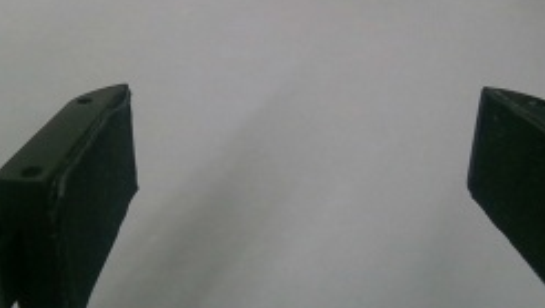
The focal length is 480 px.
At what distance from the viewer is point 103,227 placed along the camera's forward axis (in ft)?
0.271

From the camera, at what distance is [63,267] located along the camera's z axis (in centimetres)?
6.8

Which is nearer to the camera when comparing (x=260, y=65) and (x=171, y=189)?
(x=171, y=189)

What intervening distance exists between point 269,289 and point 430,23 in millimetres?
135

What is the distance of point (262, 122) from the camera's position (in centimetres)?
17.2

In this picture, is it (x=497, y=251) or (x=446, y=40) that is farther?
(x=446, y=40)

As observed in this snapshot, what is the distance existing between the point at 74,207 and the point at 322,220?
10.3cm

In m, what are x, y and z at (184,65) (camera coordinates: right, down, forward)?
(-0.032, -0.033, 0.175)

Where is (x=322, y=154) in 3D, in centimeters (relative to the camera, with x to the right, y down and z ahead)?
(1.8, 0.0, 17.2)

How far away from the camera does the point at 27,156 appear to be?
71 mm

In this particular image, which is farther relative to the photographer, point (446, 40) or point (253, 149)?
point (446, 40)

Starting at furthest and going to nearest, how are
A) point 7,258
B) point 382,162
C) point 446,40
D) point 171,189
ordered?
point 446,40, point 382,162, point 171,189, point 7,258

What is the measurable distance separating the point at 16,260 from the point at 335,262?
0.108 meters

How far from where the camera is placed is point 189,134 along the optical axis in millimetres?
164

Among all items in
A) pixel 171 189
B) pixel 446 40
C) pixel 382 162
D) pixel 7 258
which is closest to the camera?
pixel 7 258

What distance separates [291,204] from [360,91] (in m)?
0.055

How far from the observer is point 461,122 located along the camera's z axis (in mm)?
191

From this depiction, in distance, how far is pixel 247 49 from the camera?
0.183 metres

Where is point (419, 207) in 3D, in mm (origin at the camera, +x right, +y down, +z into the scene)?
(51, 18, 172)

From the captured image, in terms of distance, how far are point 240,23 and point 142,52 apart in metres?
0.041

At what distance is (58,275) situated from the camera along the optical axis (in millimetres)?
68

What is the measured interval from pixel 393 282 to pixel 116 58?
122 mm

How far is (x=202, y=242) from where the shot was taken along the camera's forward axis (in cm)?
15.1
